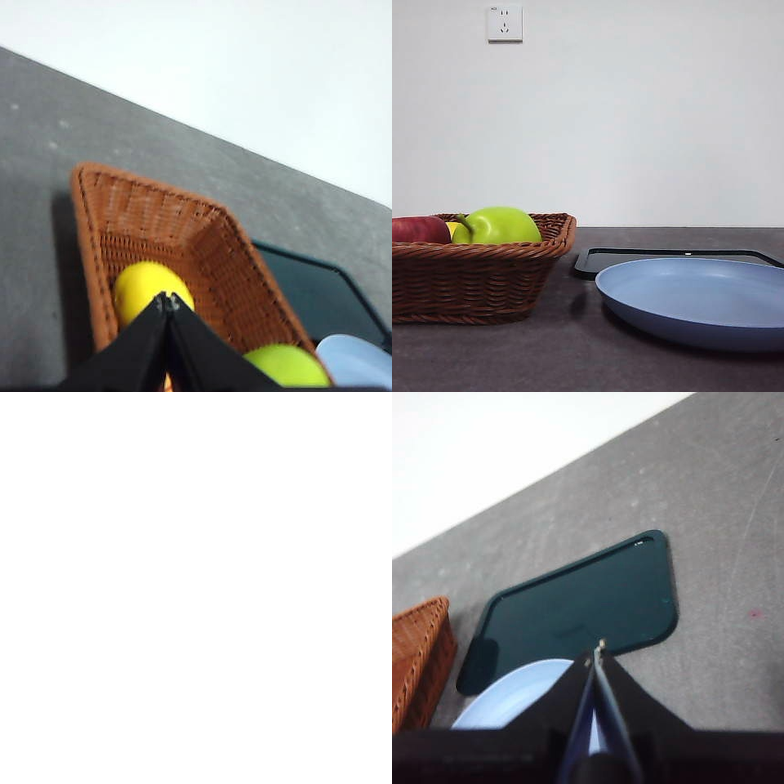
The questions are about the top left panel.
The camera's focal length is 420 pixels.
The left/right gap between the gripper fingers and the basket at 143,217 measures 2.5 cm left.
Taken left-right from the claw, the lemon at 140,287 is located 2.0 cm left.
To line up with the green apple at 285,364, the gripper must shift right.
